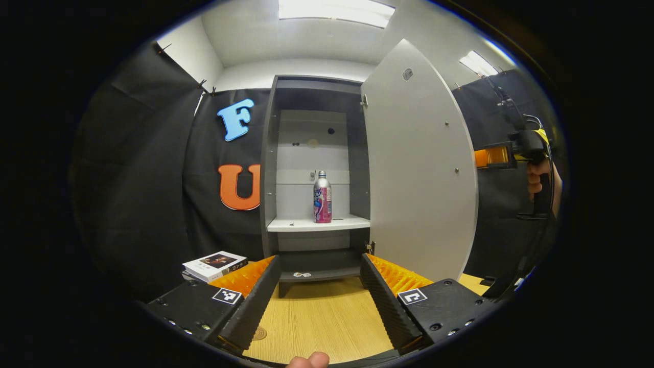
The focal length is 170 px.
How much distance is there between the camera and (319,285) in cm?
56.2

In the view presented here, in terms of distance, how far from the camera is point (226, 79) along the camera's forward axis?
113.2 cm

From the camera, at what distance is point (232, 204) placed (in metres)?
0.802

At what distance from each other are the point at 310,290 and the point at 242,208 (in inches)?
23.15

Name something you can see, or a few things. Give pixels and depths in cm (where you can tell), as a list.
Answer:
- bottle [322, 197]: 53.6 cm
- round coaster [259, 333]

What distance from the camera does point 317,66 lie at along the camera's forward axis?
1322 millimetres

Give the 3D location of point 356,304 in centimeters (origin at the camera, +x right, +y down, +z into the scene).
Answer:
(10.7, 46.4, 40.8)

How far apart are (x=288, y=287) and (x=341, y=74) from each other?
200.7 cm

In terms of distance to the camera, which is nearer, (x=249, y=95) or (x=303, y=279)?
(x=303, y=279)

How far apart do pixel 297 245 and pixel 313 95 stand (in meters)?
0.747

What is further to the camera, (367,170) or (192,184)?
(192,184)

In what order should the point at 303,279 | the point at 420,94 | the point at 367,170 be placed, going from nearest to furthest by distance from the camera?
the point at 420,94 → the point at 303,279 → the point at 367,170

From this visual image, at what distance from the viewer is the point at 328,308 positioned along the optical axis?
0.394m

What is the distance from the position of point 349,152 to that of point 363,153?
0.179 m

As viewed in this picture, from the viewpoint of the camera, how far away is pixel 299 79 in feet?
1.681

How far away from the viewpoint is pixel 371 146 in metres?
0.527

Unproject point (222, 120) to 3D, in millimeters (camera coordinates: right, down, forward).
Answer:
(-690, -487, 854)

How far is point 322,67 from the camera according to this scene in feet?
4.368
